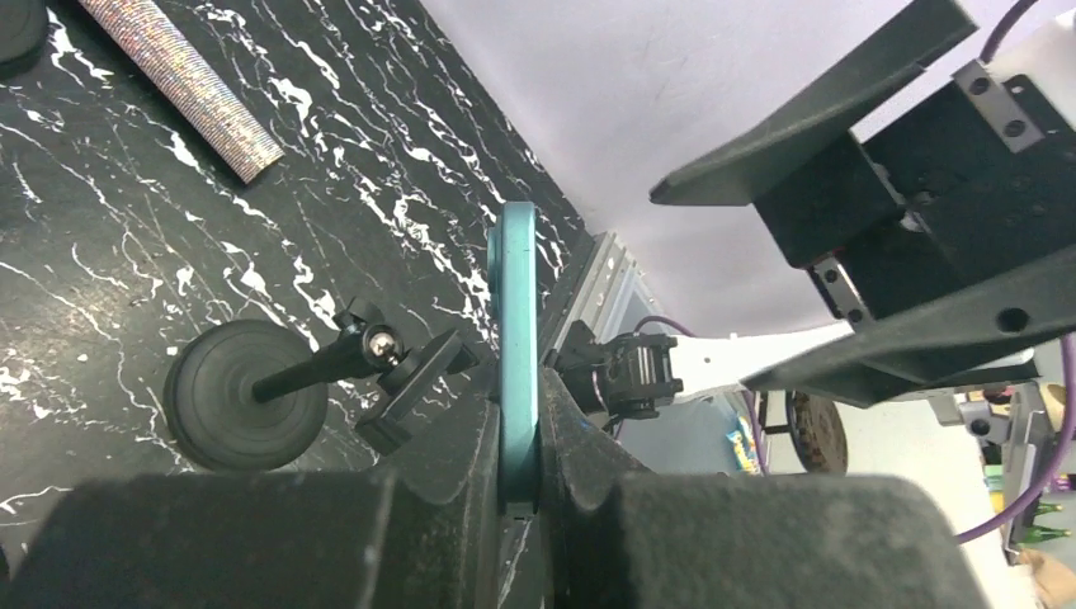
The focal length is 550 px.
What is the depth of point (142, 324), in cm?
36.8
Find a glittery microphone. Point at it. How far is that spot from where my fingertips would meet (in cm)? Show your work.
Where the fingertips would meet: pixel (519, 375), depth ≈ 14.9 cm
Glittery microphone: pixel (177, 83), depth ≈ 39.2 cm
Forward = object depth - fingertip depth = 39.2 - 14.9 = 24.3 cm
Right of the fingertips ≈ -25.0 cm
Down from the fingertips ≈ -18.1 cm
Distance = sqrt(forward^2 + right^2 + down^2) = sqrt(24.3^2 + (-25.0)^2 + (-18.1)^2) = 39.3 cm
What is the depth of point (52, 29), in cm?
37.3
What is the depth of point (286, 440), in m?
0.420
